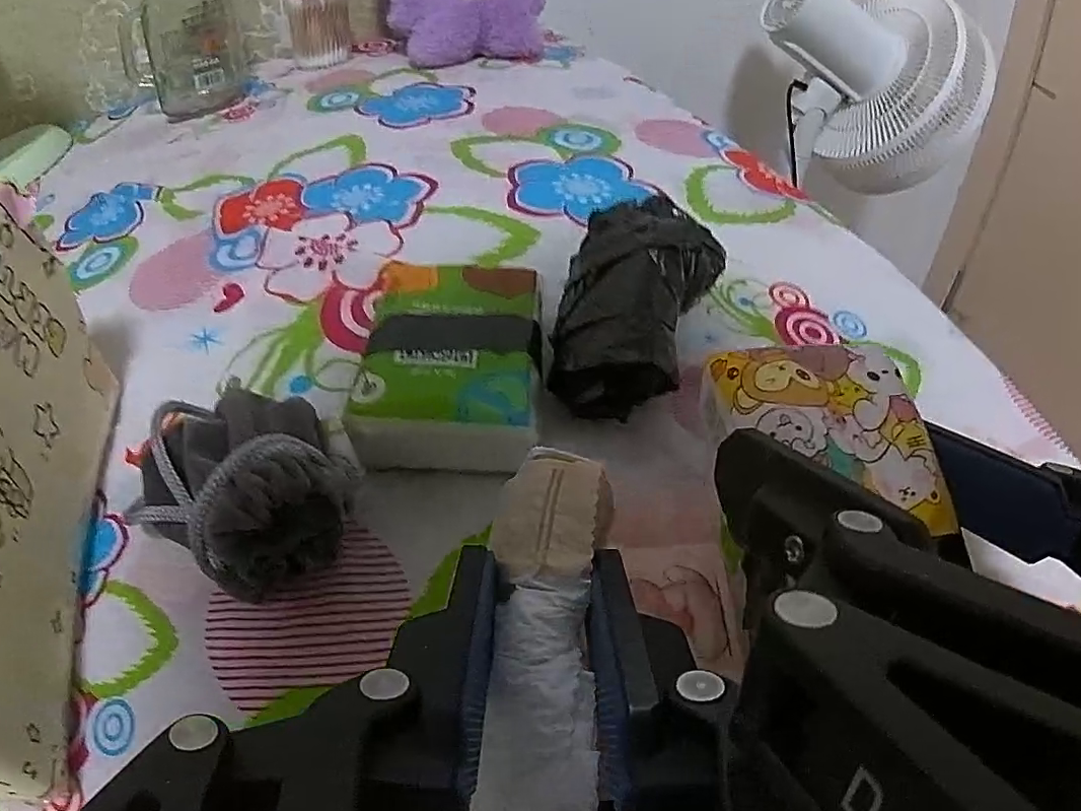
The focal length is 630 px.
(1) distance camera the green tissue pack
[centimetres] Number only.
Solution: 17.0
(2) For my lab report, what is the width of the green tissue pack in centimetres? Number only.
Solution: 5.1
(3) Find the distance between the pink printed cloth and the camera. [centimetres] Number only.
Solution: 27.4
